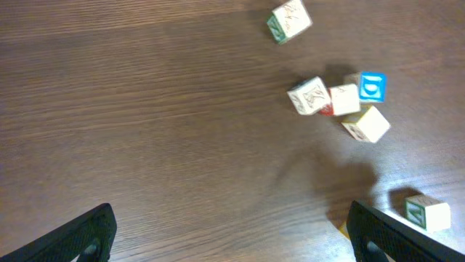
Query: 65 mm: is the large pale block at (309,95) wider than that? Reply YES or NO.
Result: NO
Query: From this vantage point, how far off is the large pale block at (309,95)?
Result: About 25.2 cm from the camera.
